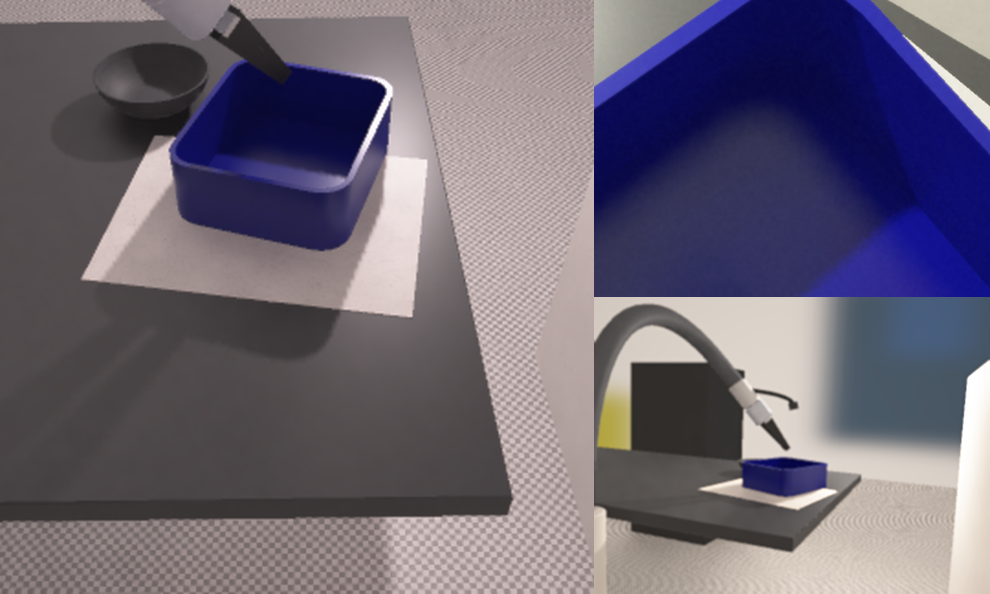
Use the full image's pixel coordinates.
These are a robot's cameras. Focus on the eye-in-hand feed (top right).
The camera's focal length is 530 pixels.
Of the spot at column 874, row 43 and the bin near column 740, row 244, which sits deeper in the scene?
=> My answer is the bin near column 740, row 244.
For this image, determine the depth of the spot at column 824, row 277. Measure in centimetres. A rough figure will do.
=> I'd estimate 22 centimetres.
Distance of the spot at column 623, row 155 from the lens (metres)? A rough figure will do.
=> 0.21 metres.
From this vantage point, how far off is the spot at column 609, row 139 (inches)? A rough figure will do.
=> Depth: 7 inches.
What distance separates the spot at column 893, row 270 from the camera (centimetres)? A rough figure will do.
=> 23 centimetres or so.
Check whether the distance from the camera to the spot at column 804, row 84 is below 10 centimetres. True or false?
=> False.
